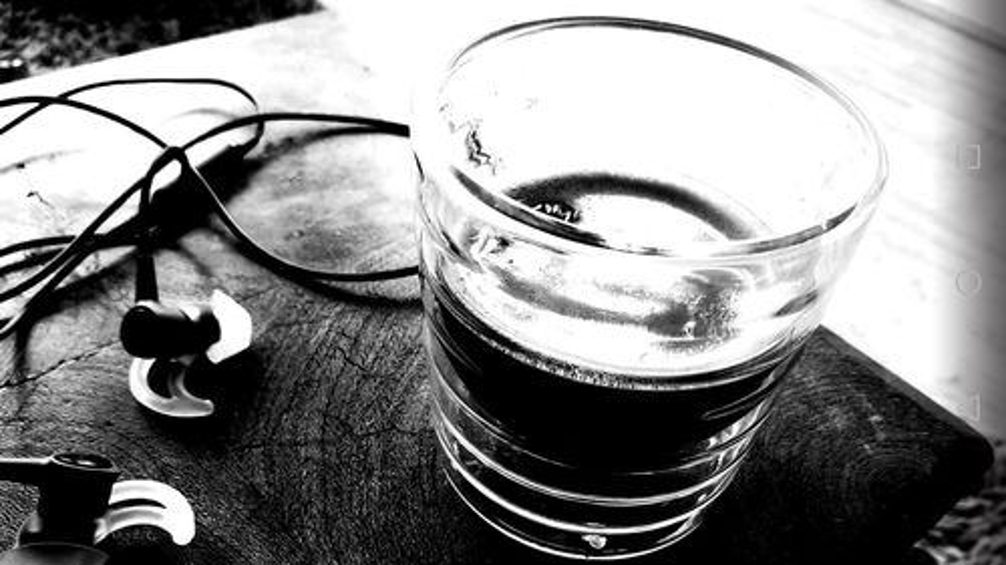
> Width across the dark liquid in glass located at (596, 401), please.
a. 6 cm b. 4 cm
a. 6 cm
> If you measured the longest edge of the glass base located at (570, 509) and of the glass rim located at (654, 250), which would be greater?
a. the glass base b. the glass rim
b. the glass rim
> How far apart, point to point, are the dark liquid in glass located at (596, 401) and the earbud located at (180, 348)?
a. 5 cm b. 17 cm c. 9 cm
c. 9 cm
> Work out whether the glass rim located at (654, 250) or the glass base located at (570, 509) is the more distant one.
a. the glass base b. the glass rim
a. the glass base
